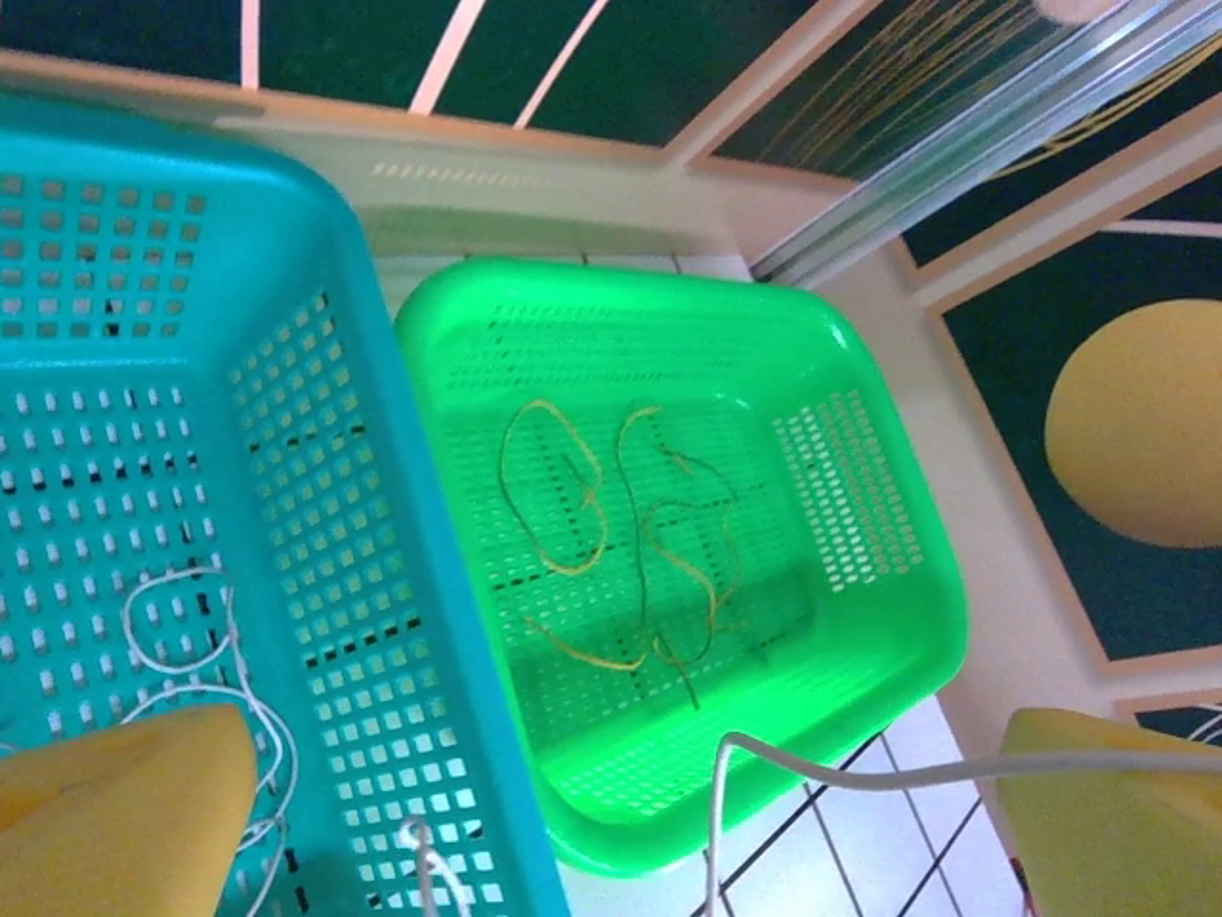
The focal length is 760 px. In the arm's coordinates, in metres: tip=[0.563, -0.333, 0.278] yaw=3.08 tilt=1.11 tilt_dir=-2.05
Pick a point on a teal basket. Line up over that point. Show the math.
Teal basket: pixel (210, 409)
Where the gripper would land: (155, 821)
Error right in the image: about -0.022 m, after correcting for the viewing angle (in raw pixels, the point is right of the landing spot)
Error up in the image: about 0.160 m
Image right, in the arm's axes = (cos(yaw), sin(yaw)) = (cos(3.08), sin(3.08)) = (-0.998, 0.062)
Image up, in the arm's axes = (-sin(yaw), cos(yaw)) = (-0.062, -0.998)
Move = error right * image right + error up * image up = -0.022 * (-0.998, 0.062) + 0.160 * (-0.062, -0.998) = (0.012, -0.161) m
Target = tip + move = (0.563, -0.333) + (0.012, -0.161) = (0.575, -0.494) m
Distance to move = sqrt(0.012^2 + (-0.161)^2) = 0.161 m
Lined up to begin with (within 0.02 m)? 0.161 >= 0.02, so no
